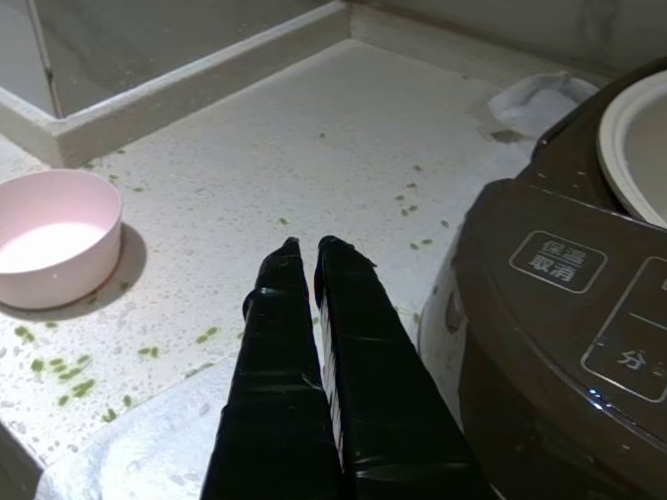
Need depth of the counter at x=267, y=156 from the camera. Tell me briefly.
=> Looks like 60.2 centimetres.
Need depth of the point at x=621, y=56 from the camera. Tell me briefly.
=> Looks like 66.1 centimetres.
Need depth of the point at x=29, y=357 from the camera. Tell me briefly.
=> Looks like 40.1 centimetres.
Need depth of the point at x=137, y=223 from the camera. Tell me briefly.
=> Looks like 51.5 centimetres.
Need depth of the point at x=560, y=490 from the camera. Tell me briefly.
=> Looks like 16.3 centimetres.
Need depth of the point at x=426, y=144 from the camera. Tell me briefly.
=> Looks like 62.8 centimetres.
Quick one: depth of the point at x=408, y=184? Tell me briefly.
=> The point at x=408, y=184 sits about 57.5 centimetres away.
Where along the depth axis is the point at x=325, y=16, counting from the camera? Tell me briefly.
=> About 77.4 centimetres from the camera.
